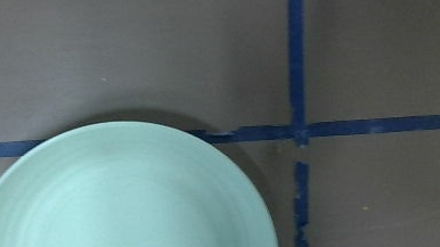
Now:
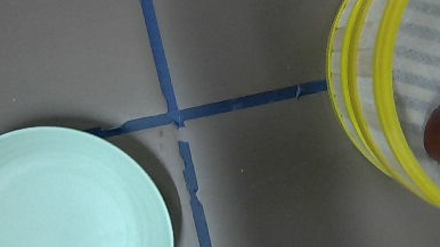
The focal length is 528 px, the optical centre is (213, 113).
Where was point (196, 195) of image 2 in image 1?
[303, 230]
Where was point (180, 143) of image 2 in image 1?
[297, 165]
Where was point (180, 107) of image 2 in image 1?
[308, 120]
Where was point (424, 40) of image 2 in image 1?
out of view
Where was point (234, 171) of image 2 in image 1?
[358, 207]
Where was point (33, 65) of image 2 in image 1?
[134, 40]
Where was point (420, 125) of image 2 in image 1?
out of view
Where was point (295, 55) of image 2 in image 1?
out of view
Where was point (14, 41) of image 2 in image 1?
[114, 6]
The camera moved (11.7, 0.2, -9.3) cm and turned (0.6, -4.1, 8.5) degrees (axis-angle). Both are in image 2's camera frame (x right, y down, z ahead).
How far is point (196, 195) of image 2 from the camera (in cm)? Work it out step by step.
Same point in image 1: (303, 230)
Lens distortion: small
Corrected for the turn = (303, 230) rotated by (-0.6, 4.1, -8.5) degrees = (360, 220)
Shift in x = 360 − 196 = 164 px
Pixels from centre = 360 − 213 = 147 px
Depth = (focal length × move right − pixels from centre × move ahead) / shift = (528 × 11.7 − 147 × (-9.3)) / 164 = (6177.6 − (-1367.1)) / 164 = 7544.7 / 164 = 46.0 cm
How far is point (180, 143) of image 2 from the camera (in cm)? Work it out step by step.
Same point in image 1: (297, 165)
Lens distortion: small
Corrected for the turn = (297, 165) rotated by (-0.6, 4.1, -8.5) degrees = (344, 155)
Shift in x = 344 − 180 = 164 px
Pixels from centre = 344 − 213 = 131 px
Depth = (focal length × move right − pixels from centre × move ahead) / shift = (528 × 11.7 − 131 × (-9.3)) / 164 = (6177.6 − (-1218.3)) / 164 = 7395.9 / 164 = 45.1 cm
